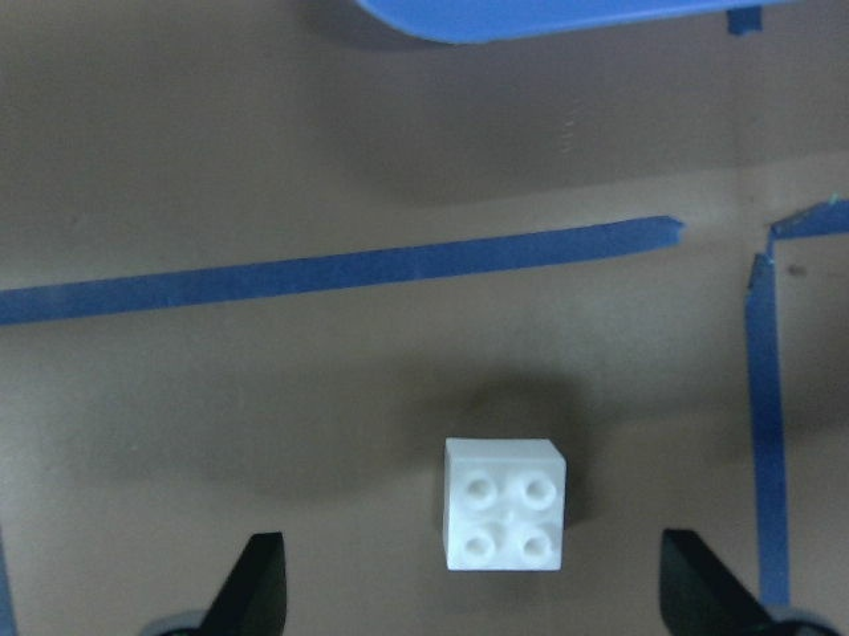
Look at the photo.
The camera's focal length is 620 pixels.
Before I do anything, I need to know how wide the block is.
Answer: Just about 3.3 cm.
